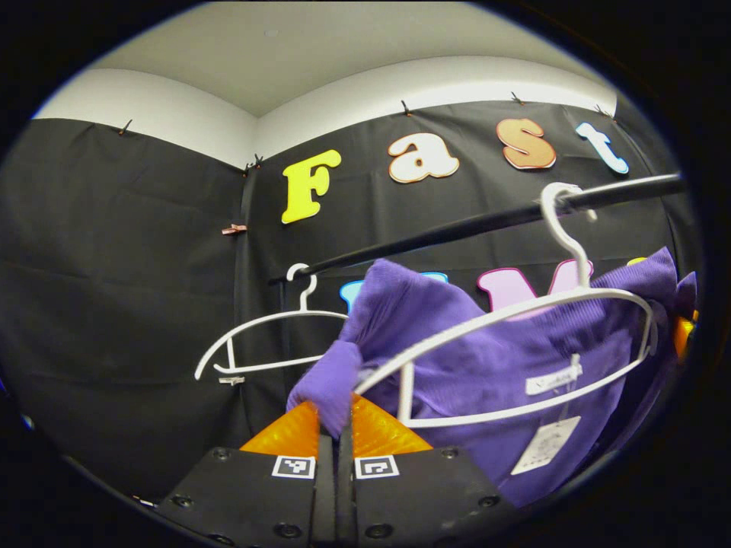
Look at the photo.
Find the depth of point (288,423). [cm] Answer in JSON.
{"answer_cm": 9.7}
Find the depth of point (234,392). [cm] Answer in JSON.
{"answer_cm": 78.5}
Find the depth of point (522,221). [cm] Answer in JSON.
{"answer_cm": 16.9}
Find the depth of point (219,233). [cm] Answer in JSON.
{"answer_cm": 91.5}
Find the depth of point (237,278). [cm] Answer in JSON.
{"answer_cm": 94.2}
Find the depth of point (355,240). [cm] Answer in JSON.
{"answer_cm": 78.0}
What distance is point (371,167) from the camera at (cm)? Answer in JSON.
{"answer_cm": 80.0}
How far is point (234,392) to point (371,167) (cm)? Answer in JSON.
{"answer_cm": 114.3}
